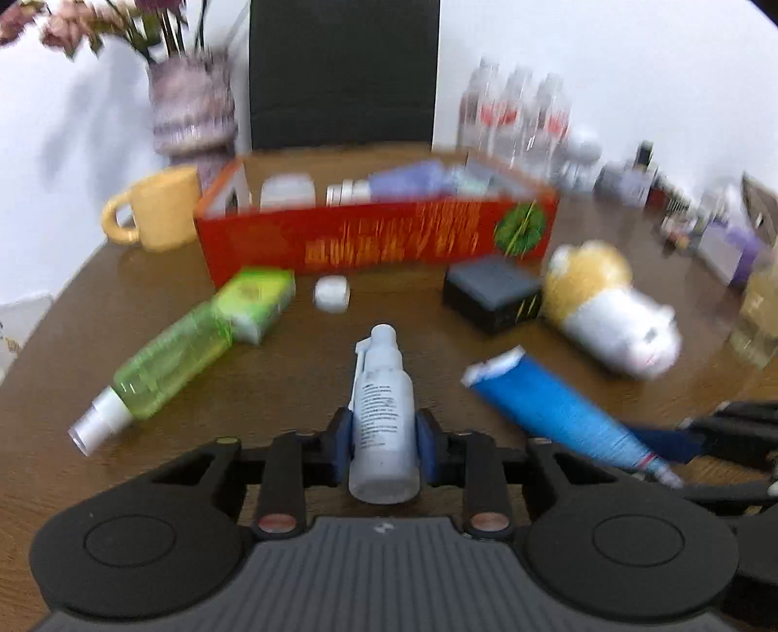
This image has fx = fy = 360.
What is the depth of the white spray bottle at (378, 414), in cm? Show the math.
Real size ≈ 2.4 cm
Endpoints: (352, 414), (415, 414)
Size in the image = 415 − 352 = 63 px
Depth = focal length × real size / size in the image = 360 × 2.4 / 63 = 13.7 cm
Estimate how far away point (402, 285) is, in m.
0.303
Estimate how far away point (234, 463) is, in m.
0.085
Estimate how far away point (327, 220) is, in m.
0.276
